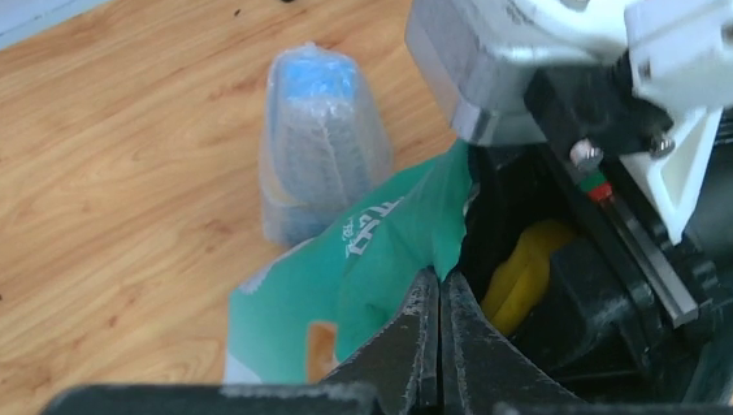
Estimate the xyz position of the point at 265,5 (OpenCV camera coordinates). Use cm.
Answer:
(-9.2, -19.0, 55.0)

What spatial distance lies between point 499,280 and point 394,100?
0.37m

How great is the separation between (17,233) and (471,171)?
1.565ft

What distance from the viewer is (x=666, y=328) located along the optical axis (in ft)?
0.43

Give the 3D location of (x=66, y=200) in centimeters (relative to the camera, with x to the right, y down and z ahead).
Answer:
(-25.3, -0.5, 51.8)

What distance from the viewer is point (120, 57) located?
0.54m

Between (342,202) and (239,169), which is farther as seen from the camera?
(239,169)

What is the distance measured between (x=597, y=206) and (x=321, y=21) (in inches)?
17.89

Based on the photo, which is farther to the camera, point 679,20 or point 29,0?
point 29,0

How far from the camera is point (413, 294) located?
12.6cm

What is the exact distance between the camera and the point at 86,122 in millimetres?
532

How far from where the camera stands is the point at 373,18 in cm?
54.3

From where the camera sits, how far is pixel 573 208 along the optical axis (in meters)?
0.14

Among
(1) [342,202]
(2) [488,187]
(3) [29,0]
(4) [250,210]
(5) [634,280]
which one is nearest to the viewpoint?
(5) [634,280]

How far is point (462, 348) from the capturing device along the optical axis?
93 millimetres

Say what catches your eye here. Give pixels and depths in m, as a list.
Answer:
- scoop (528, 269): 0.166 m

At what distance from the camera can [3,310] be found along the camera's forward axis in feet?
1.64

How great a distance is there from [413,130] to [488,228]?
0.35m
